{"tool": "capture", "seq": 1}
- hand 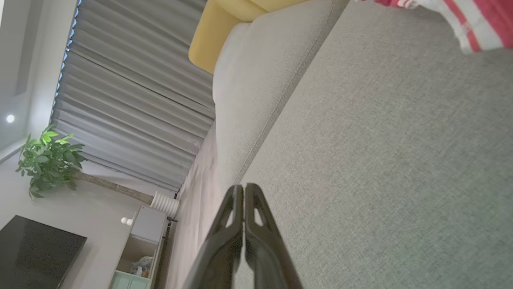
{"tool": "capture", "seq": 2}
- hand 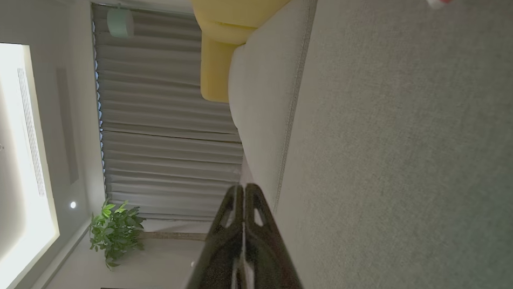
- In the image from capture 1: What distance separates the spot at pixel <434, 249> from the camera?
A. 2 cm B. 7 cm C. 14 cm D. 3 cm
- C
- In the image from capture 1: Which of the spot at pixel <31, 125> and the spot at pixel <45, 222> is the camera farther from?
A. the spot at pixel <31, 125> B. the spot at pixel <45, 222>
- A
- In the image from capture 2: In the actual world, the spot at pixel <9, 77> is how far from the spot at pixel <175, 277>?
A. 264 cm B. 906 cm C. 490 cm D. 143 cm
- A
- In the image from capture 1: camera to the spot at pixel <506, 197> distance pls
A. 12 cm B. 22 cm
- A
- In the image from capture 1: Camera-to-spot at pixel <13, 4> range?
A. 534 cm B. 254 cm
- B
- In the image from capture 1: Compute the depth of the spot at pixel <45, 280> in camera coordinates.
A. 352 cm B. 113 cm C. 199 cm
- C
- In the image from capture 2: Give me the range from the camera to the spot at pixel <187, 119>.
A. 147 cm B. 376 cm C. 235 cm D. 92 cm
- B
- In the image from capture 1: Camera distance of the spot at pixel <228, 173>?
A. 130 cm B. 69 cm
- B
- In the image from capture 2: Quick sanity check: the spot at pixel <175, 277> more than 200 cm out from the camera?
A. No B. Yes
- B
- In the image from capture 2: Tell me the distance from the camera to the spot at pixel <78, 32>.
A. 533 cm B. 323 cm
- B
